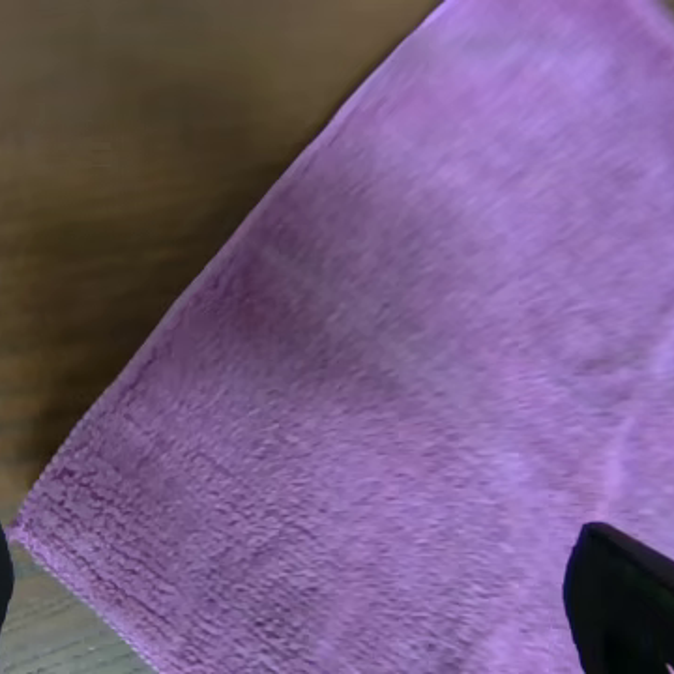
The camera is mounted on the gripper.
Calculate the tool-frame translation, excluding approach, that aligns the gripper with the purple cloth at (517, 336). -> Move the gripper 87 millimeters right and 25 millimeters down.
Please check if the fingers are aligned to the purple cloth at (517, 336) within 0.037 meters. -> No
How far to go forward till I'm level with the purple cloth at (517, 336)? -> I'd say 130 millimeters.
